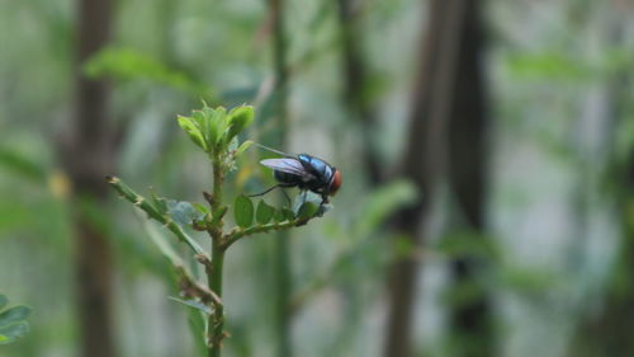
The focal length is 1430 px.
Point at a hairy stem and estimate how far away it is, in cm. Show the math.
Pixel: (217, 309)
Endpoints: (214, 356), (217, 240)
Span in pixels = sqrt((217 - 214)^2 + (356 - 240)^2) = 116 px
Actual span: about 1.3 cm
Distance from the camera = focal length * actual span / span in pixels = 1430 * 1.3 / 116 = 16.0 cm
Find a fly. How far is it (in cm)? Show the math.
Pixel: (303, 174)
Endpoints: (260, 161), (340, 184)
Span in pixels = sqrt((340 - 260)^2 + (184 - 161)^2) = 83 px
Actual span: about 1.1 cm
Distance from the camera = focal length * actual span / span in pixels = 1430 * 1.1 / 83 = 19.0 cm
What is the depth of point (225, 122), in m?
0.157
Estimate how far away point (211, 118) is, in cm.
15.7
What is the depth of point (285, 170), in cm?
17.5
